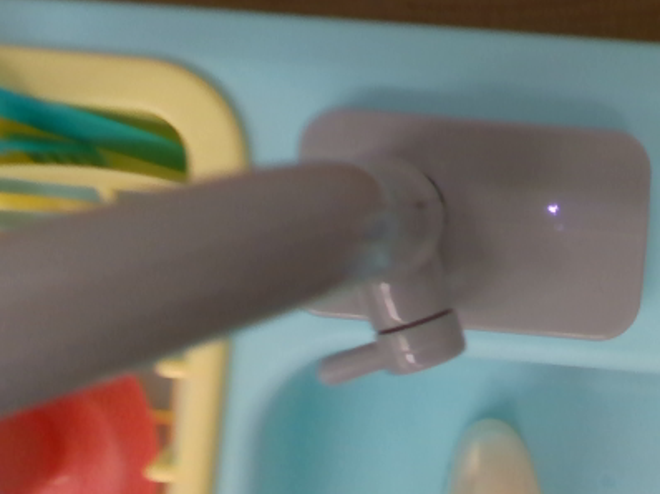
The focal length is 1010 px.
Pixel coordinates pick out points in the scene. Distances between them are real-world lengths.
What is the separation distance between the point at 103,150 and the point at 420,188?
11.4cm

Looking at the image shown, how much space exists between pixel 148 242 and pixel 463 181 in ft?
0.479

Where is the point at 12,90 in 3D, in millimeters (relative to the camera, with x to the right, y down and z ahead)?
(-77, -38, 254)

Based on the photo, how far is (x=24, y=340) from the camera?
90 mm

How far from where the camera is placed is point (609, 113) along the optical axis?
0.243 m

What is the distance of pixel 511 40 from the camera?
9.76 inches

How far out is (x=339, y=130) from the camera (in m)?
0.239

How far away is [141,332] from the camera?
96mm

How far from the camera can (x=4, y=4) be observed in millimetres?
261

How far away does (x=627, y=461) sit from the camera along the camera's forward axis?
1.006ft

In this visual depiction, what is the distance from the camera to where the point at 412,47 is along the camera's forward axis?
24.9cm

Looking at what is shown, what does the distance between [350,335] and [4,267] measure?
0.167 metres

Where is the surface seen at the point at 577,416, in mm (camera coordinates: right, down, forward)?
(76, 52, 308)

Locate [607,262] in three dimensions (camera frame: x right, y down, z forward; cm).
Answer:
(6.4, 0.4, 23.1)

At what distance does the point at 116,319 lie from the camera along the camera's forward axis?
9.4cm

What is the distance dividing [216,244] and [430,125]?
5.58 inches

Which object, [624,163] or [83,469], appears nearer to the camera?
[624,163]

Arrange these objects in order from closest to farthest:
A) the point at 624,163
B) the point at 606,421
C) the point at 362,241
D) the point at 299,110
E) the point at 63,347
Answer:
the point at 63,347, the point at 362,241, the point at 624,163, the point at 299,110, the point at 606,421

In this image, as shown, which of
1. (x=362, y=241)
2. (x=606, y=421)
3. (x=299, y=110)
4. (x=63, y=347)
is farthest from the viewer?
(x=606, y=421)

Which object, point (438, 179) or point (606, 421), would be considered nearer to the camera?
point (438, 179)

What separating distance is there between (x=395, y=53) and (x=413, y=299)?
0.076 metres

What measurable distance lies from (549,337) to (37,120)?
0.137 meters

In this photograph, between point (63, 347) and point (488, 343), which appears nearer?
point (63, 347)
